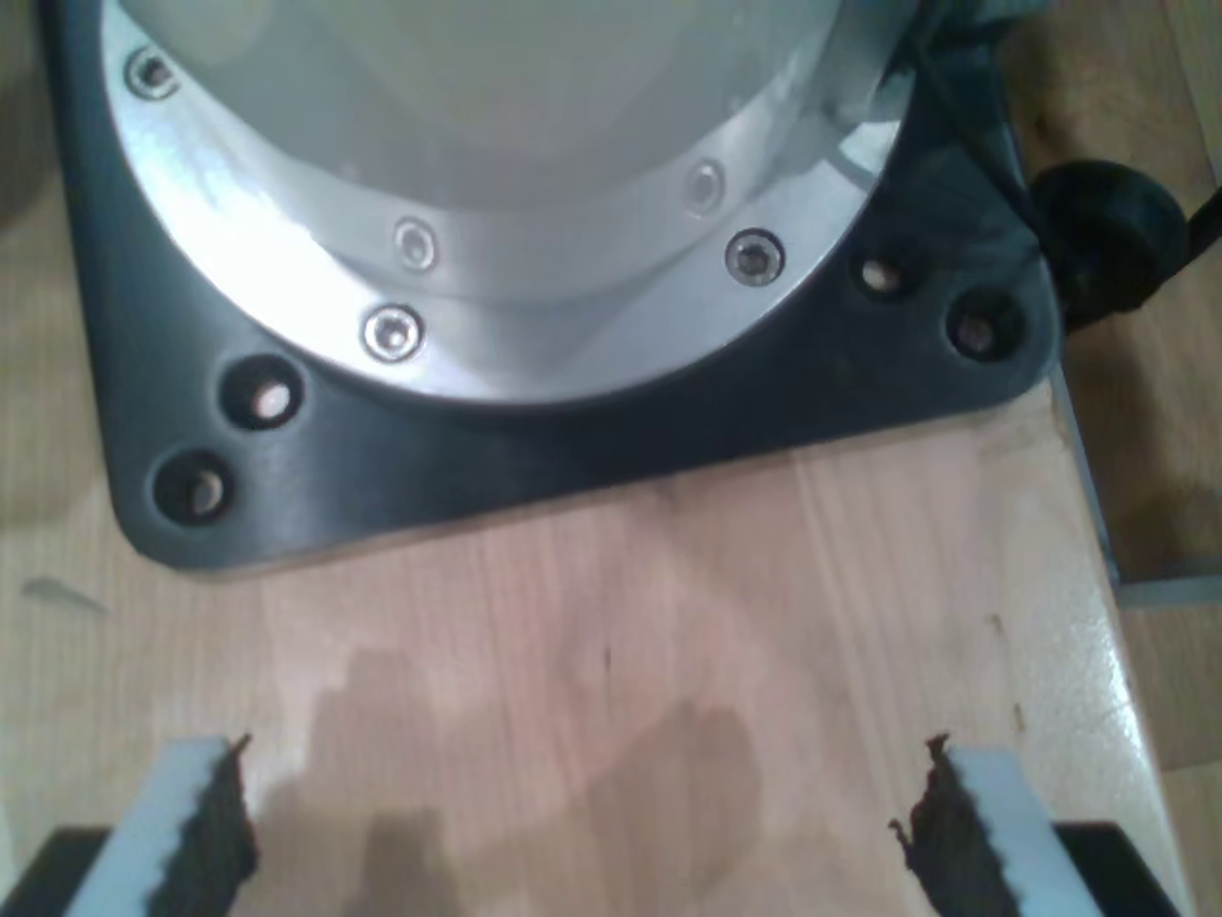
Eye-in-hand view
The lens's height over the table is 18 cm.
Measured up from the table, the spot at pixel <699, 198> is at 2 cm.
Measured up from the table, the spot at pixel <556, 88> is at 7 cm.
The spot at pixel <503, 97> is 7 cm above the table.
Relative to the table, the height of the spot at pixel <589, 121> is 6 cm.
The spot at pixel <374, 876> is 0 cm above the table.
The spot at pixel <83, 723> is 0 cm above the table.
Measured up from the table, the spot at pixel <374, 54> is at 7 cm.
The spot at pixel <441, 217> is 4 cm above the table.
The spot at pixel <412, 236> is 3 cm above the table.
